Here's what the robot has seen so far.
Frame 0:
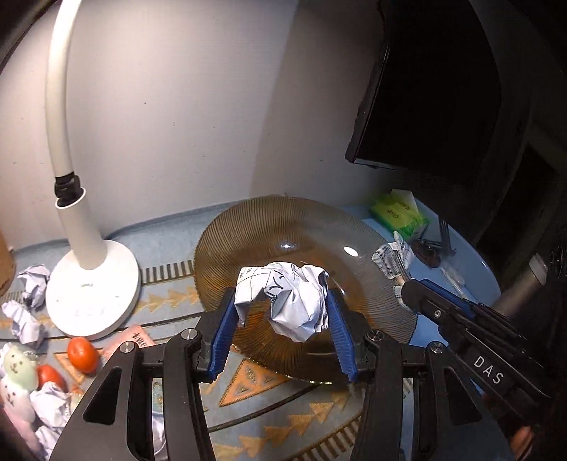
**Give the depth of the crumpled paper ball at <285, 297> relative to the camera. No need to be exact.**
Around 0.11 m.

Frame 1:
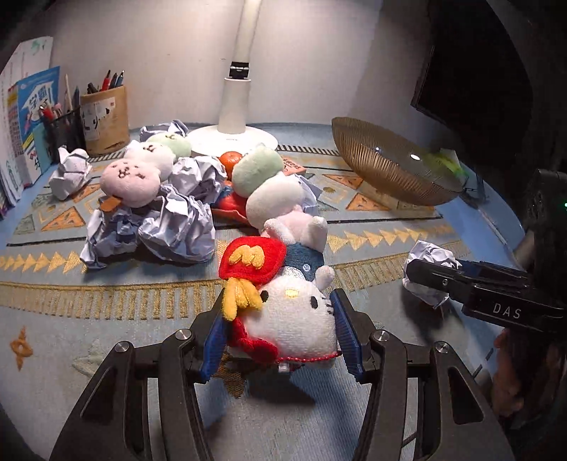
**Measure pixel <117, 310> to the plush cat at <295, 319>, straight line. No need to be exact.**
Around 0.13 m, point to point.

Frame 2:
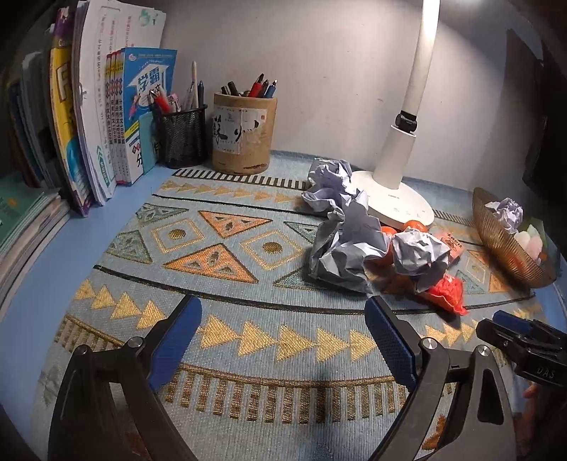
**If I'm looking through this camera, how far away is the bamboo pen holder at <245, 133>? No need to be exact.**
Somewhere near 0.28 m.

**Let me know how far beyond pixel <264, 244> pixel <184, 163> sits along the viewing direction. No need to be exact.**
by 0.11 m

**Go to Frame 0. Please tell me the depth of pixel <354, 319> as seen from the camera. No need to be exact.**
Approximately 0.09 m.

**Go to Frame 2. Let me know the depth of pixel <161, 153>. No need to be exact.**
Around 0.33 m.

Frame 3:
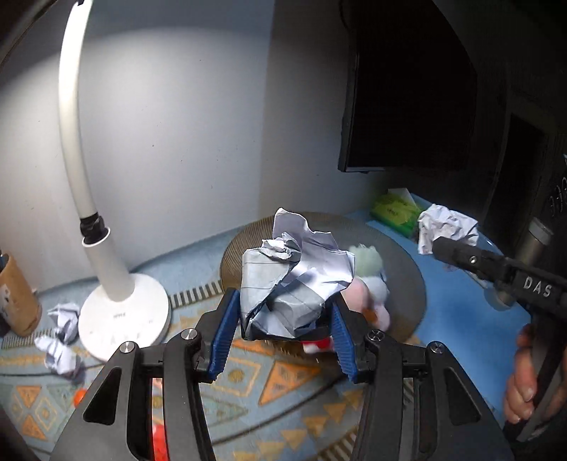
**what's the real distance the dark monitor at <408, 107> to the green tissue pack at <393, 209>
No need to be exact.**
roughly 0.27 m

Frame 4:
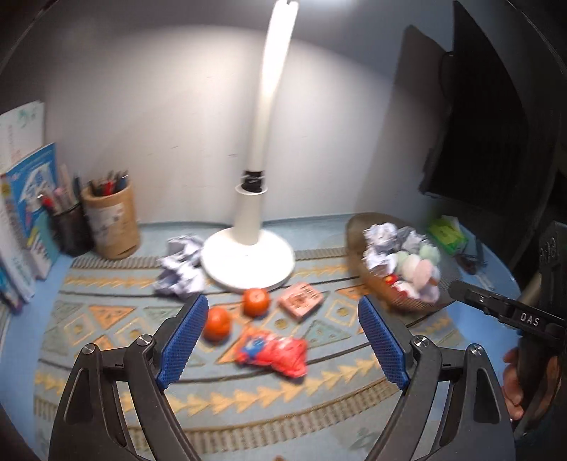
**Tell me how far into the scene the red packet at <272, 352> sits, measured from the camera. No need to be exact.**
Looks like 0.23 m.

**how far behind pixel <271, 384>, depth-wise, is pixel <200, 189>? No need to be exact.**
0.17 m.

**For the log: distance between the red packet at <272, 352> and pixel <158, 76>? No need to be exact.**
Straight line: 0.44 m.

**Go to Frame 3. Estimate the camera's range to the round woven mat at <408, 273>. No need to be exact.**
Around 0.28 m.

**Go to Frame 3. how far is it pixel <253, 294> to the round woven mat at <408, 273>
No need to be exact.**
Best guess: 0.26 m.

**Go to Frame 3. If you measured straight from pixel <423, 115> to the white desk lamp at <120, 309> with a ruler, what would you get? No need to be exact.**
Roughly 0.63 m.

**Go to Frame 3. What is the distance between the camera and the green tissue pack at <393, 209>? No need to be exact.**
Somewhere near 0.50 m.

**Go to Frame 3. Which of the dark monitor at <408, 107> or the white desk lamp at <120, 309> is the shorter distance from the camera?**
The white desk lamp is in front.

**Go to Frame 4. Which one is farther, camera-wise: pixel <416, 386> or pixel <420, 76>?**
Pixel <420, 76> is deeper.

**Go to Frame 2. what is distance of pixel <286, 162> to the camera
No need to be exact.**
About 0.38 m.

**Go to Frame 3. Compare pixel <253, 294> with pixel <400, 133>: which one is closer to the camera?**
Looks like pixel <253, 294>.

